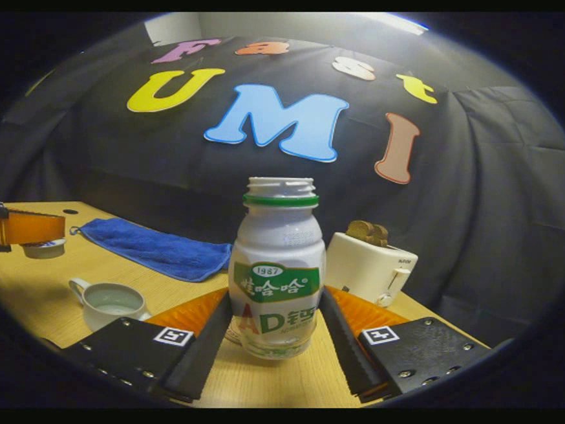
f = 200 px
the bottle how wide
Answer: ~5.9 centimetres
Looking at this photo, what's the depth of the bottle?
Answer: ~10.4 centimetres
